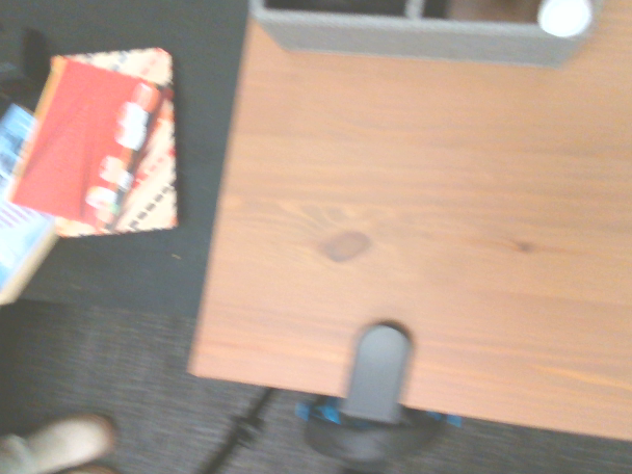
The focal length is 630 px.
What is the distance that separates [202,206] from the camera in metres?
0.44

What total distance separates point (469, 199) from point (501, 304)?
71 millimetres

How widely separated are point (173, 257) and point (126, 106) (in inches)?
4.30

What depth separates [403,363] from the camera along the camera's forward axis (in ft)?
1.35

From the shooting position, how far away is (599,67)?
1.281ft

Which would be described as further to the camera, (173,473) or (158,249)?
(173,473)

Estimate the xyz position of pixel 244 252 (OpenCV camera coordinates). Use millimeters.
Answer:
(-50, 11, 438)

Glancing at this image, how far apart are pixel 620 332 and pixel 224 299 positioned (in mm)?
259

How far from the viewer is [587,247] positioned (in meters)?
0.40

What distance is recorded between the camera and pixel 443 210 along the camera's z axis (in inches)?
16.26

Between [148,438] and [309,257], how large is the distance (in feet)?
2.37

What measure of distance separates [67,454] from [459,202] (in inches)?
33.97

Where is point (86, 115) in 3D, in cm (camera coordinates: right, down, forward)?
(-15.9, -8.4, 44.1)

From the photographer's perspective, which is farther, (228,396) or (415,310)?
(228,396)

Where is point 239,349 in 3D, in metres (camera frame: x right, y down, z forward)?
(-0.054, 0.079, 0.442)

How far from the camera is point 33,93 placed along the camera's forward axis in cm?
44.8

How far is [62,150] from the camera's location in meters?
0.44

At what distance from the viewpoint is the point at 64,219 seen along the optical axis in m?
0.45

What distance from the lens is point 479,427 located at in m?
0.92

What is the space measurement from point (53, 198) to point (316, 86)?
20.0 centimetres
